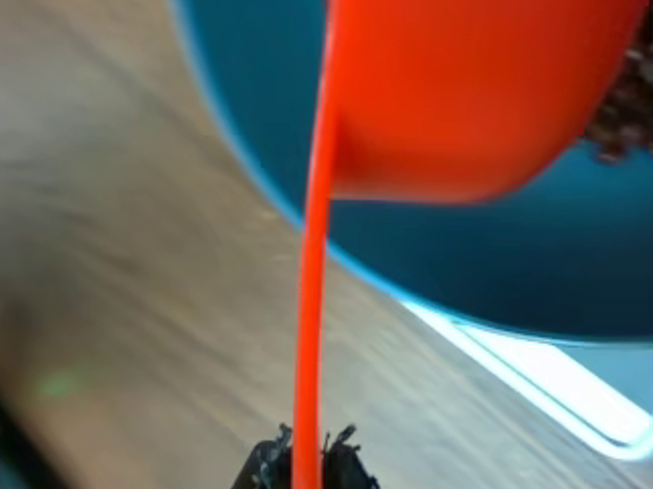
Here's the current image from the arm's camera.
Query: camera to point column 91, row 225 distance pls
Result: Its depth is about 370 millimeters.
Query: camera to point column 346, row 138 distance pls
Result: Its depth is about 90 millimeters.
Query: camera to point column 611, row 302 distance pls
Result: Its depth is about 116 millimeters.
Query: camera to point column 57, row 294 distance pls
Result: Its depth is about 408 millimeters.
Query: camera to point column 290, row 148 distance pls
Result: Its depth is about 149 millimeters.
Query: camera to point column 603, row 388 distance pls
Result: Its depth is about 196 millimeters.
